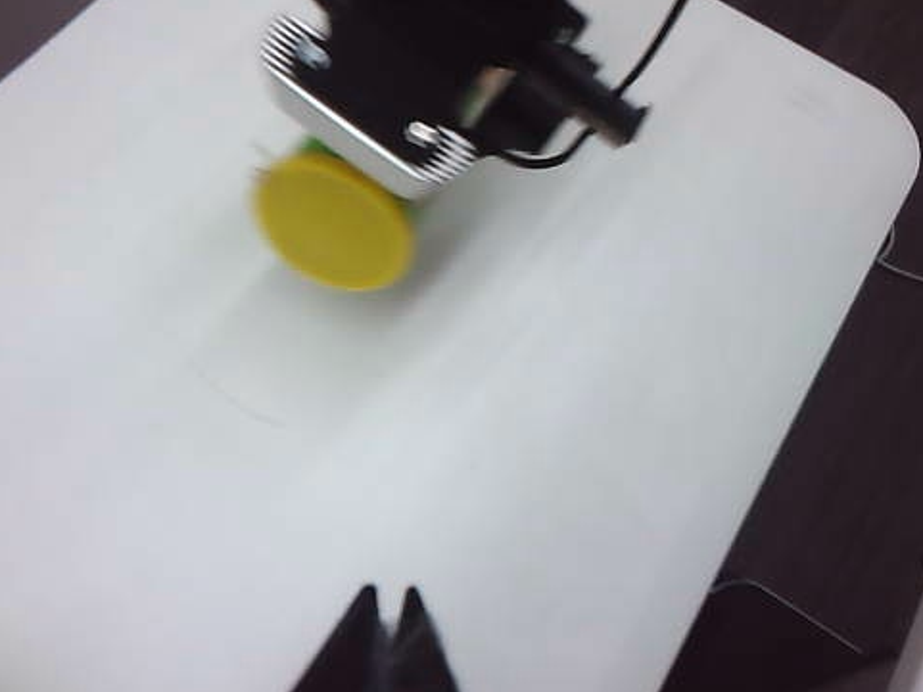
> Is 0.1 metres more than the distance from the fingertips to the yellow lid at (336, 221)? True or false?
false
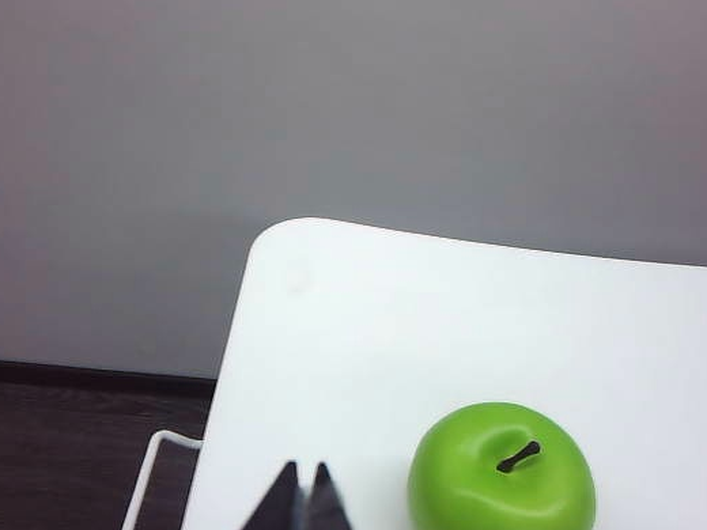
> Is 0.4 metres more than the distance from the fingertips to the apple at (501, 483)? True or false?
true
